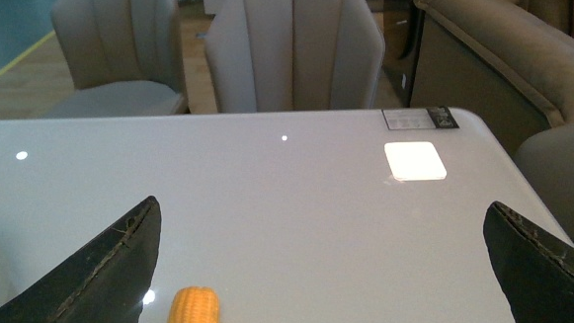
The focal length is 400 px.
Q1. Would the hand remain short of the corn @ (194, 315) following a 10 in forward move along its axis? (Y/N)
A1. N.

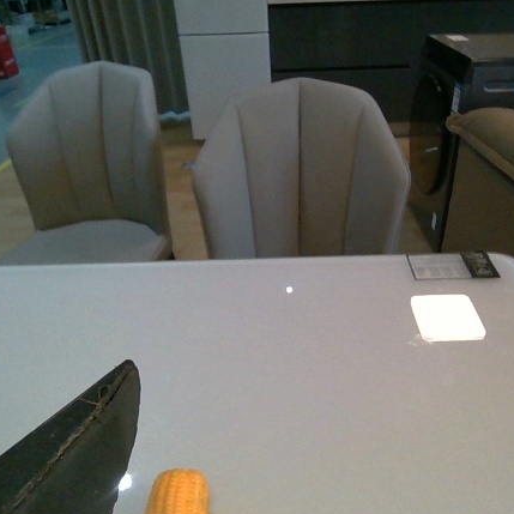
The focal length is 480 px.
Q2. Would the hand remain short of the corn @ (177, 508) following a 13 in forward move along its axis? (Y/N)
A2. N.

